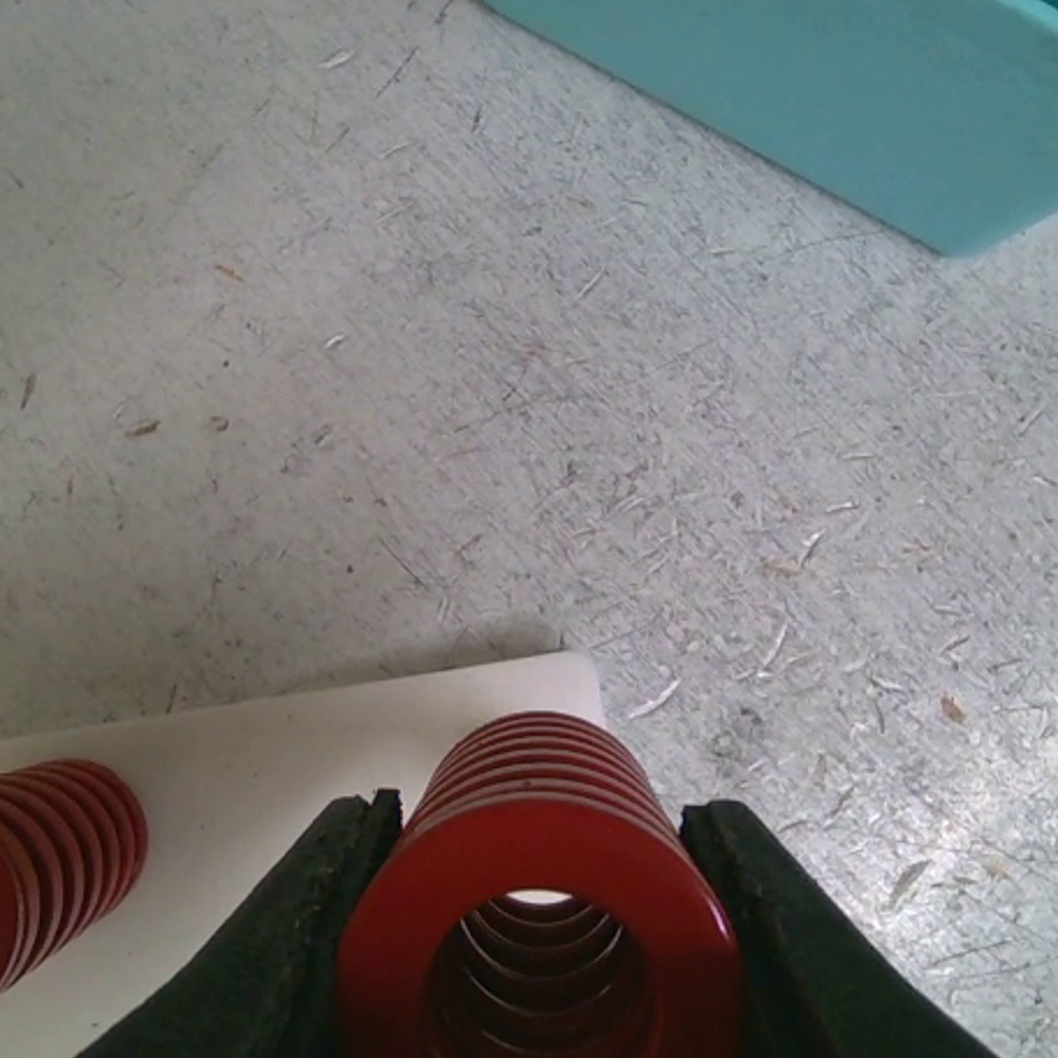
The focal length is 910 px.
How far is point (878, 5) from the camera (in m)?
0.145
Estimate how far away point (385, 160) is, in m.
0.200
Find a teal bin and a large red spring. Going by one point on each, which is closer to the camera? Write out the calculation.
Teal bin: pixel (959, 100), depth: about 15.5 cm
Large red spring: pixel (538, 934), depth: about 10.0 cm
Compare the depths: 10.0 < 15.5
Answer: large red spring
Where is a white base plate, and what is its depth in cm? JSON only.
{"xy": [234, 779], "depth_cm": 17.2}
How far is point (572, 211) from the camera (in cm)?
20.1
